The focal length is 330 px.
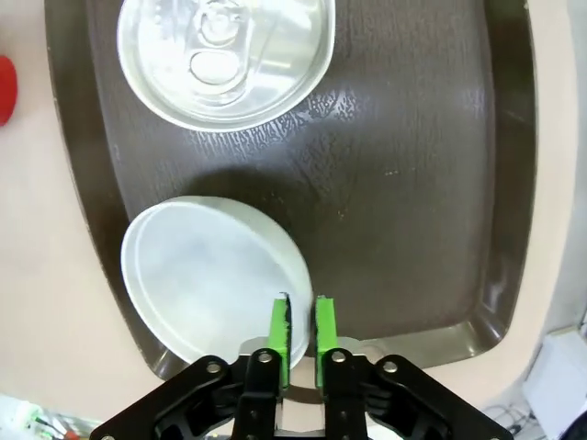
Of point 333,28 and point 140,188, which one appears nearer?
point 333,28

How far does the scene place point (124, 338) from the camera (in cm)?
25.9

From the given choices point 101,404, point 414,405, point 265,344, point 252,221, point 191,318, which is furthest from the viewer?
point 101,404

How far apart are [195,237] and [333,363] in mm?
103

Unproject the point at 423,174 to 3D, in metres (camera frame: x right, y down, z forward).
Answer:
(0.083, -0.029, 0.200)

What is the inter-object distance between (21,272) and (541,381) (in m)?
2.23

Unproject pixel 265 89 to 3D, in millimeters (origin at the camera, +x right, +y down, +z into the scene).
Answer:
(-16, -73, 178)

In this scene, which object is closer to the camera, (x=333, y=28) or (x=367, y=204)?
(x=333, y=28)

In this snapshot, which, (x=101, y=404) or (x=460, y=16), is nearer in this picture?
(x=460, y=16)

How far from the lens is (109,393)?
0.963 ft

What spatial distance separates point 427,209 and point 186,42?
182 millimetres

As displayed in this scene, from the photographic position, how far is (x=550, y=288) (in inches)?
9.24

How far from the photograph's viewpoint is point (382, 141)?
7.60 inches

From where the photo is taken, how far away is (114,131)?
0.629 ft

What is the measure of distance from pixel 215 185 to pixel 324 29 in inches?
4.51

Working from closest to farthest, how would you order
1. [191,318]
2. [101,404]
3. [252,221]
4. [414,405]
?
1. [414,405]
2. [252,221]
3. [191,318]
4. [101,404]

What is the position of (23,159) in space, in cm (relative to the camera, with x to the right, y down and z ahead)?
(-21.4, -4.9, 19.9)

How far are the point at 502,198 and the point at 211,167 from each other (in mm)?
196

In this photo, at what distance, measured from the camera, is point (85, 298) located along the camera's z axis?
0.24m

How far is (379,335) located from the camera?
24.8 cm

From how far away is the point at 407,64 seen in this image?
17.5cm

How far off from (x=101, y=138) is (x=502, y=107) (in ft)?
0.86

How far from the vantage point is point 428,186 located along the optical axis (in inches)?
7.99
